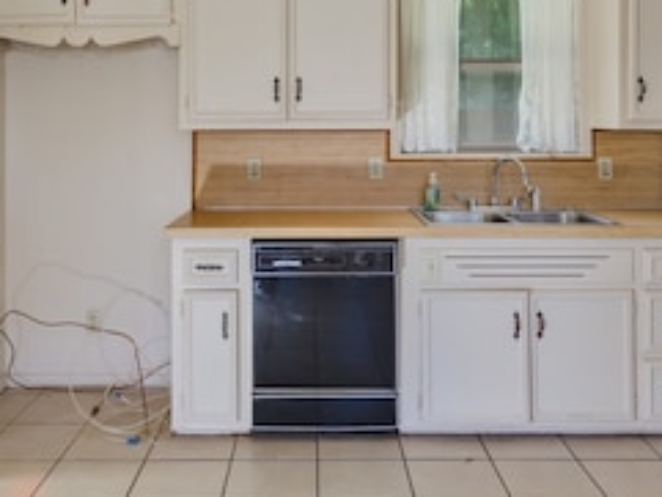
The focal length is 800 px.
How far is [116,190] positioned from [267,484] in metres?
1.73

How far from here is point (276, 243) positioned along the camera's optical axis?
3.33m

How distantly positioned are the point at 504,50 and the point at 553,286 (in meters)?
1.23

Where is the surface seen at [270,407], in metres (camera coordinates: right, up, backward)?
(-0.25, -0.65, -3.42)

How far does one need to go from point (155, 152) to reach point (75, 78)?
541 mm

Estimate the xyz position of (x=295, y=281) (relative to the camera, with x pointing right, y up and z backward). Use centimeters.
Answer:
(-15, -12, -335)

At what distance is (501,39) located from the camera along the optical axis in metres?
3.85

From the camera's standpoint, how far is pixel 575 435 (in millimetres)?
3483

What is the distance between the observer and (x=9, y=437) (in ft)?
11.3

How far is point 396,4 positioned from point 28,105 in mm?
1882

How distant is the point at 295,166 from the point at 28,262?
1416 mm

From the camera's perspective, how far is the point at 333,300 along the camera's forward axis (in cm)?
336

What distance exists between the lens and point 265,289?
3.35m

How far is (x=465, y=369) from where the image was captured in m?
3.40

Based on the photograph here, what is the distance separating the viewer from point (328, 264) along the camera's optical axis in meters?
3.34

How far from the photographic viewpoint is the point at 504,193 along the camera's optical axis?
3919mm

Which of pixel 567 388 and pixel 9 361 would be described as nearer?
pixel 567 388

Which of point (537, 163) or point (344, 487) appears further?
point (537, 163)

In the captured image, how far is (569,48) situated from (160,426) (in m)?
2.59

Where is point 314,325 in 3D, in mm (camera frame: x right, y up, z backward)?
(-71, -304, -3374)
